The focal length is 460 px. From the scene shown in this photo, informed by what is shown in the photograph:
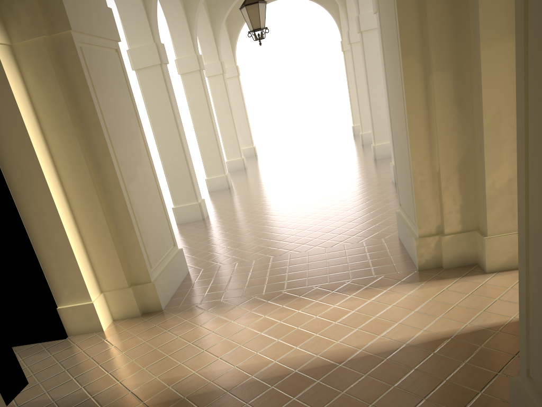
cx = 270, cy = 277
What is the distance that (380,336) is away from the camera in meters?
4.67

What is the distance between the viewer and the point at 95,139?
5730 millimetres

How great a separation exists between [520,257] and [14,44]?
5692 millimetres

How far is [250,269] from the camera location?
7.33 metres

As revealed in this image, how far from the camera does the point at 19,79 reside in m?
5.37

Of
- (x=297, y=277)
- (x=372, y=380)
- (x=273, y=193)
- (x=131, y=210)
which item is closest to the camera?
(x=372, y=380)

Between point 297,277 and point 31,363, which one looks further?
point 297,277

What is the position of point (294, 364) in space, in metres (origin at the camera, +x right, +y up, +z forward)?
(0.23, -0.85, 4.52)

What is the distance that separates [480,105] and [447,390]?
3.10 m

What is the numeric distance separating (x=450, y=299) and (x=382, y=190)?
5745 mm

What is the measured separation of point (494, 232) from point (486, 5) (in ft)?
7.69

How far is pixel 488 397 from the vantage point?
3537 millimetres

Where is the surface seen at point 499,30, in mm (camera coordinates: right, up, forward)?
(2265, 2448, 4598)

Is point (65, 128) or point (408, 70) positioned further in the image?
point (65, 128)

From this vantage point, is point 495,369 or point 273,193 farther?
point 273,193

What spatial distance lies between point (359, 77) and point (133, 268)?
1374cm

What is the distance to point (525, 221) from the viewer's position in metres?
2.52

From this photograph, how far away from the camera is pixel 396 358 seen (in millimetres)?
4262

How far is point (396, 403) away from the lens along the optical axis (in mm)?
3689

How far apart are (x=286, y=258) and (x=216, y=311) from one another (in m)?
1.84

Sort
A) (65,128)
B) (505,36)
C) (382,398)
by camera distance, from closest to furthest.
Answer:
(382,398)
(505,36)
(65,128)

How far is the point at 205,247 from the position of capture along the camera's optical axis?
906cm

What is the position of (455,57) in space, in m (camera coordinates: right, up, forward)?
(1.98, 2.36, 4.98)
